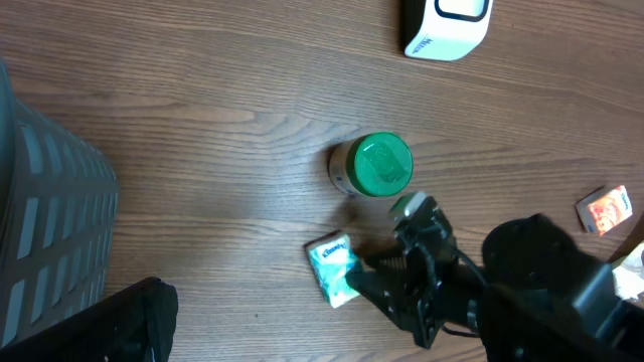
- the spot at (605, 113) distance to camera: 529 mm.
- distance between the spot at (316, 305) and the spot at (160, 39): 348 mm.
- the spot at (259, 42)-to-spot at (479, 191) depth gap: 83 mm.
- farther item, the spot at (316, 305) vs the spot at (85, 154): The spot at (316, 305).
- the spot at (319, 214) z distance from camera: 395 mm.
